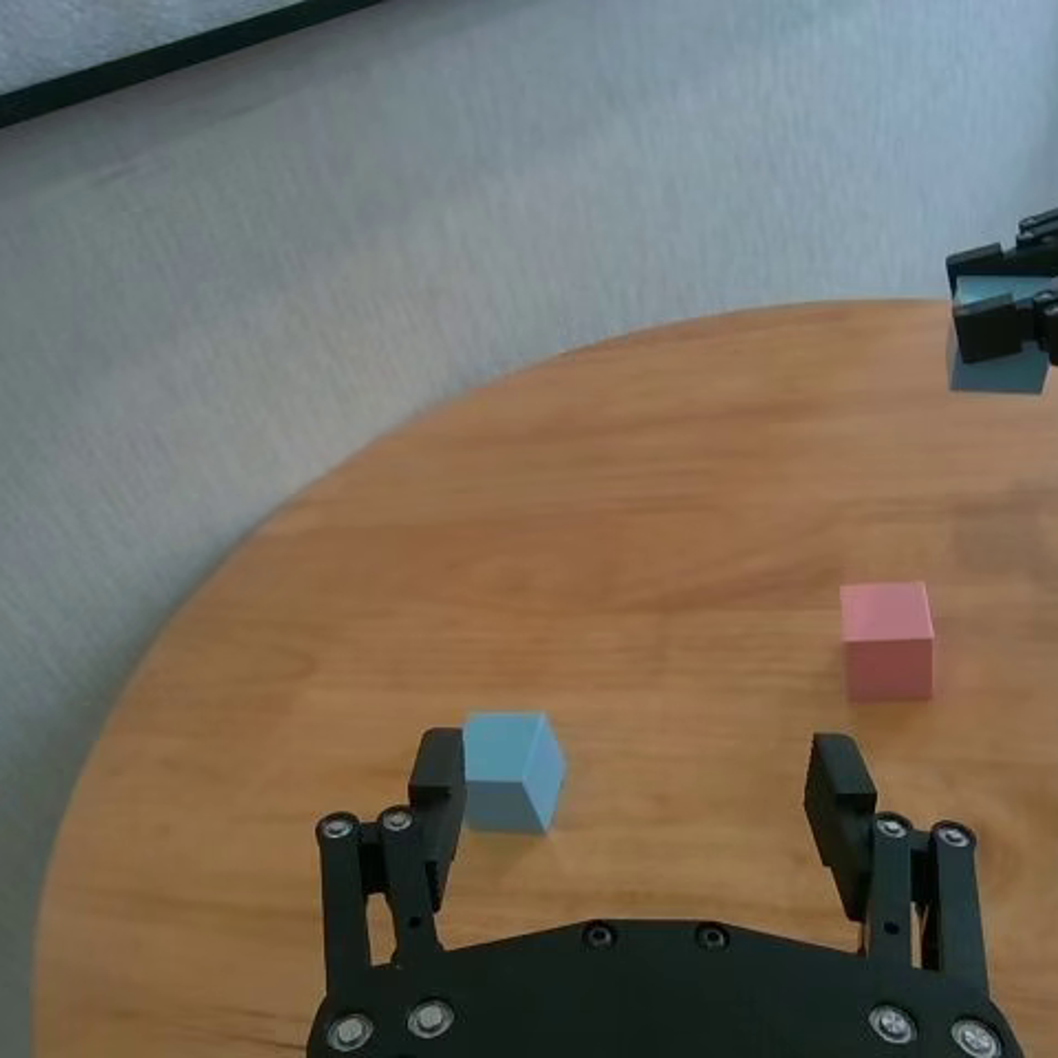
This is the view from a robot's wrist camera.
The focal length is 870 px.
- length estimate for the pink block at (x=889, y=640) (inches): 1.7
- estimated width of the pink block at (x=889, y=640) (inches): 1.2
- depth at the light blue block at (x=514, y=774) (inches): 11.4
